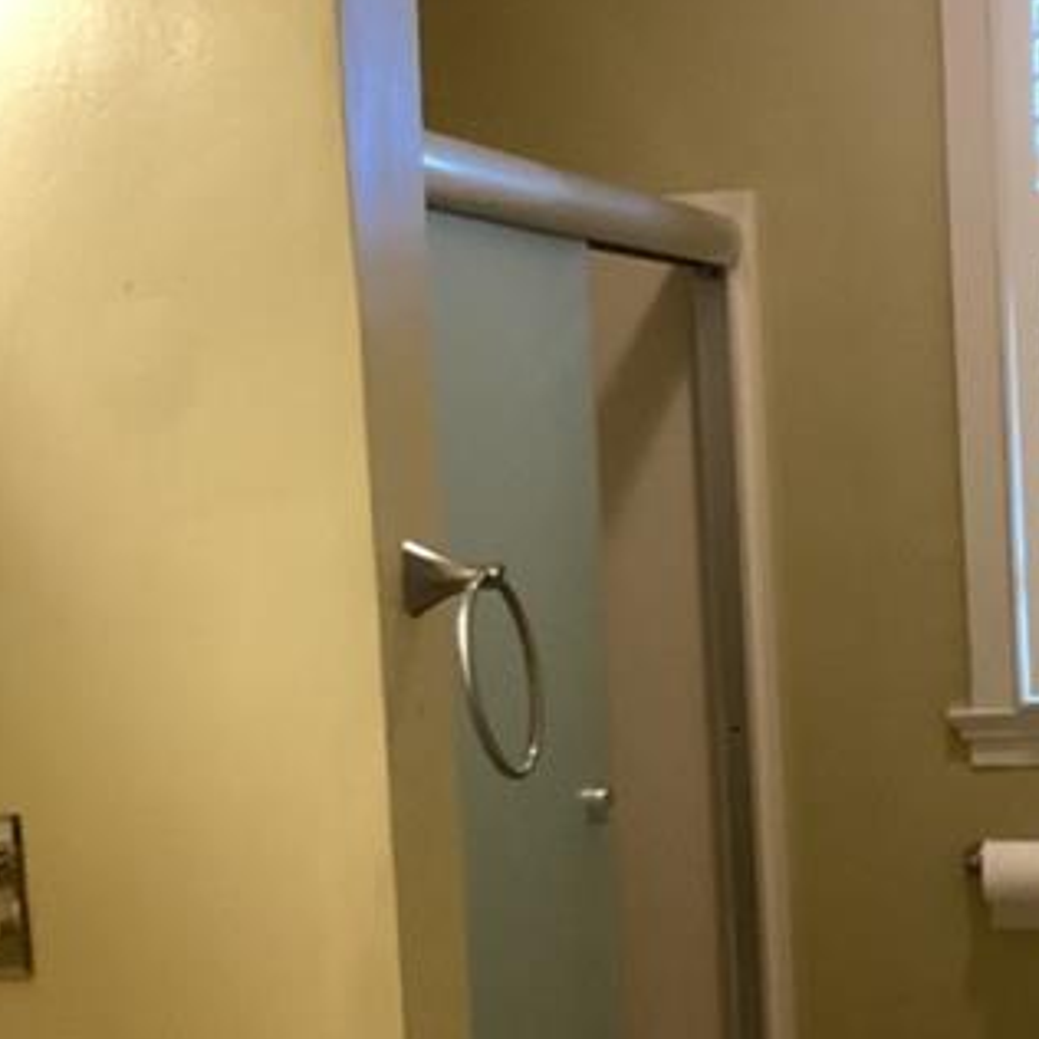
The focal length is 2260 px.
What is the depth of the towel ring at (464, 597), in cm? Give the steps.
Edges: (407, 541), (534, 774)
Physical size ≈ 19.5 cm
Size in pixels = √((534 − 407)² + (774 − 541)²) = 265 px
Depth = focal length × physical size ÷ size in pixels = 2260 × 19.5 ÷ 265 = 166.3 cm
